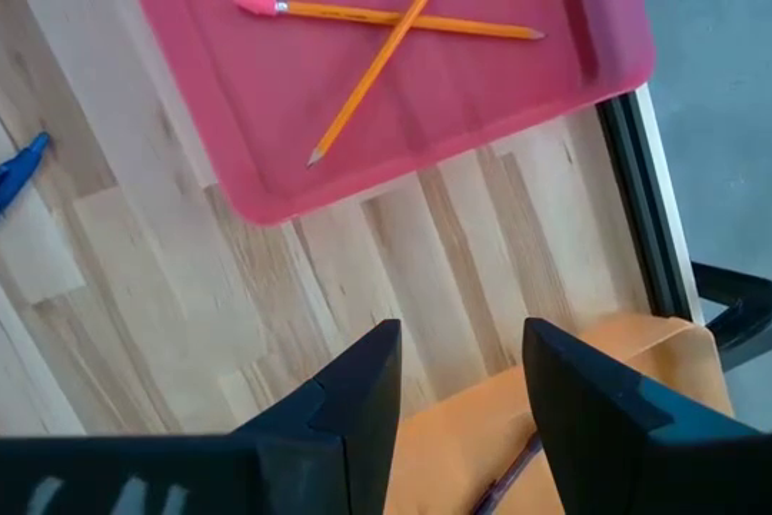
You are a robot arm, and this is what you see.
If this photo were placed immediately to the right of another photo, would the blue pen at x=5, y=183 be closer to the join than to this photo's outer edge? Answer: Yes.
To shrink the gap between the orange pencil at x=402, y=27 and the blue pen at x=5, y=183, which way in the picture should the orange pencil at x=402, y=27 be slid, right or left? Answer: Left.
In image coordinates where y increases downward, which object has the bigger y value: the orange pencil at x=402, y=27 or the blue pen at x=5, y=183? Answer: The blue pen.
